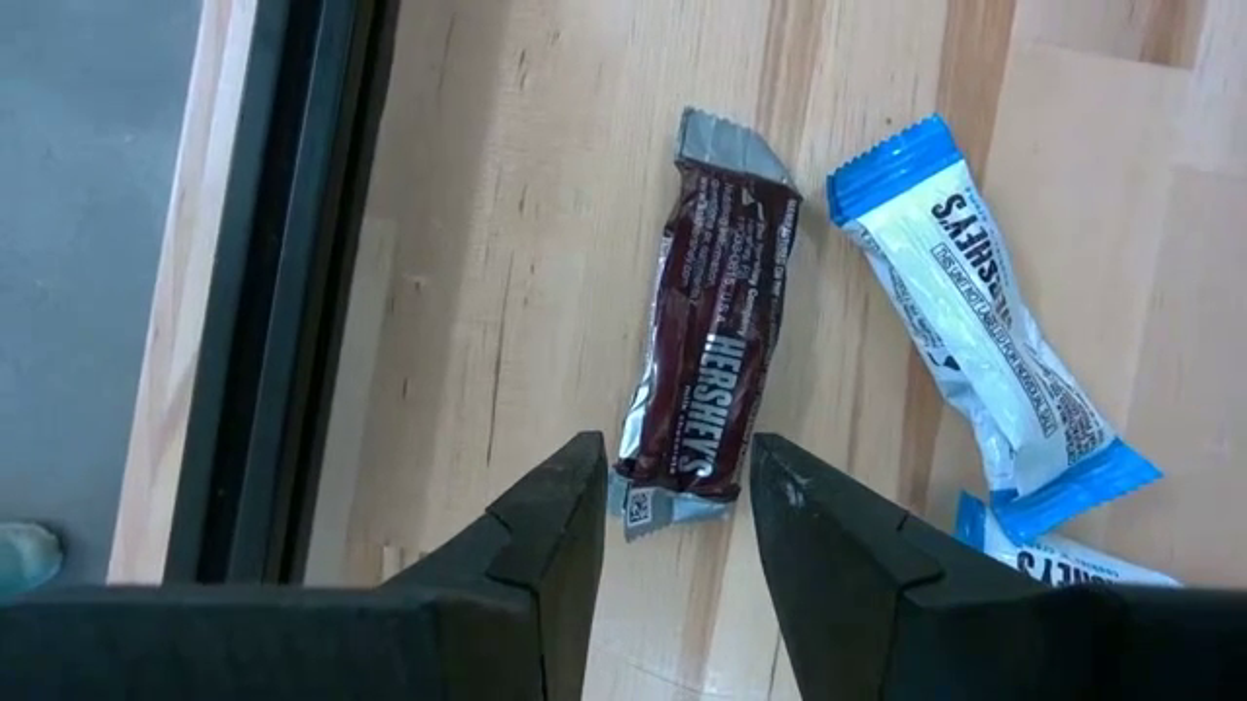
Mirror this picture across its horizontal midline: is the blue-and-white bar seen at <984, 320> now right or left of centre?
(A) left
(B) right
(B) right

Would pushing the blue-and-white bar seen at <984, 320> to the left, as seen from the camera, move it toward the dark brown candy bar seen at <710, 359>?
(A) yes
(B) no
(A) yes

